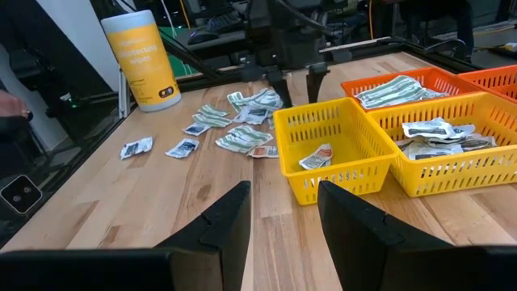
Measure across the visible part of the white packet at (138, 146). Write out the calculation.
Actual size ≈ 5.8 cm
Edges: (120, 152), (152, 142)
Size in the image = √((152 − 120)² + (152 − 142)²) = 34 px
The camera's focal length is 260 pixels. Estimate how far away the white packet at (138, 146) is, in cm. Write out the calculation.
Distance from the camera = focal length × actual size ÷ size in the image = 260 × 5.8 ÷ 34 = 44.4 cm
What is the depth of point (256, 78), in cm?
42.3
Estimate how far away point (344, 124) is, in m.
0.383
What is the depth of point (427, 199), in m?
0.265
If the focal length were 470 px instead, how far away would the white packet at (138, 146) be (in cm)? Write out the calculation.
Distance from the camera = focal length × actual size ÷ size in the image = 470 × 5.8 ÷ 34 = 80.2 cm
